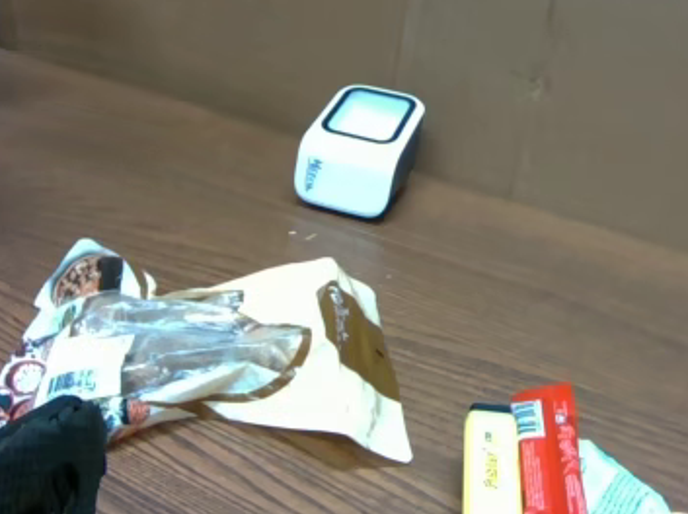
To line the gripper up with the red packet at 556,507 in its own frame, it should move 6.1 cm right and 15.7 cm down.
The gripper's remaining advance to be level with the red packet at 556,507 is 11.6 cm.
